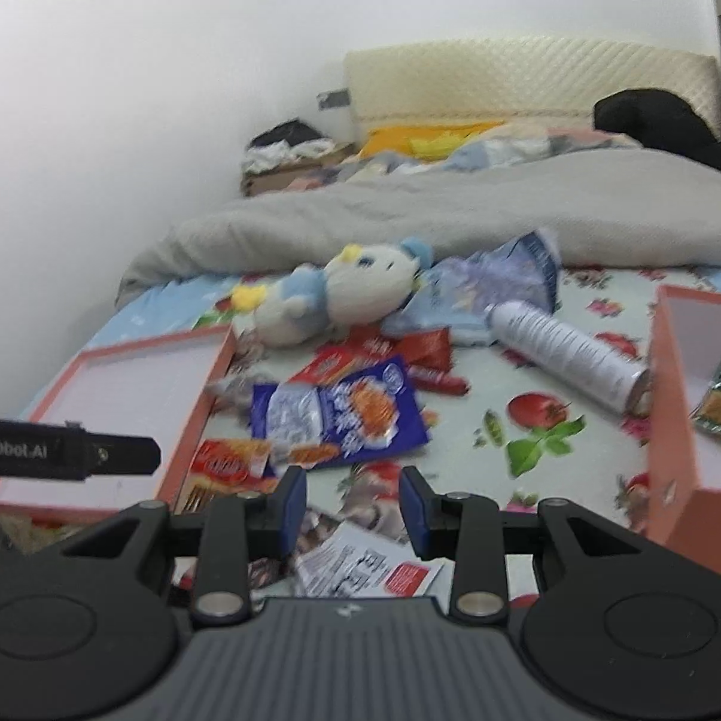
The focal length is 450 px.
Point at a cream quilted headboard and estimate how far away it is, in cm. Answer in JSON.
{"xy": [551, 79], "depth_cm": 151.9}
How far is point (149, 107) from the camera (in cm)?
130.3
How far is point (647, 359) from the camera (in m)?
0.442
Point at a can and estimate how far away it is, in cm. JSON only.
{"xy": [581, 360], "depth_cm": 42.9}
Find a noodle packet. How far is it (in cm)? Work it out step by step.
Position in the image: (365, 417)
Endpoints: (252, 435), (416, 402)
Size in pixels = √((416 - 252)² + (435 - 402)²) = 167 px
Physical size ≈ 17.5 cm
Distance from the camera = focal length × physical size / size in pixels = 450 × 17.5 / 167 = 47.2 cm
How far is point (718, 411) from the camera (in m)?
0.360
